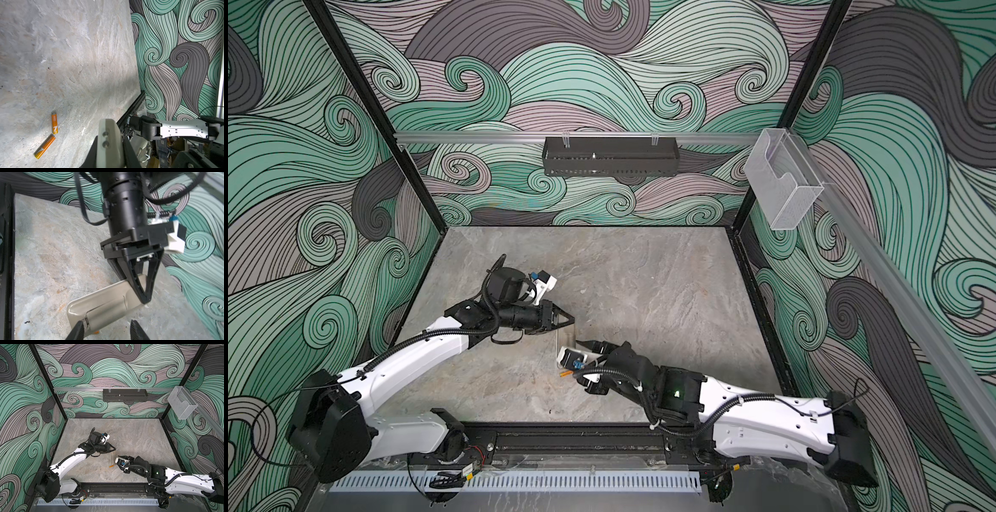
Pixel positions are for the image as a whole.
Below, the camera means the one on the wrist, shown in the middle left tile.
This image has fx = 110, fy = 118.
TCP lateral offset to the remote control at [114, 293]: right by 14 mm
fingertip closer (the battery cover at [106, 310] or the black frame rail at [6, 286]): the battery cover
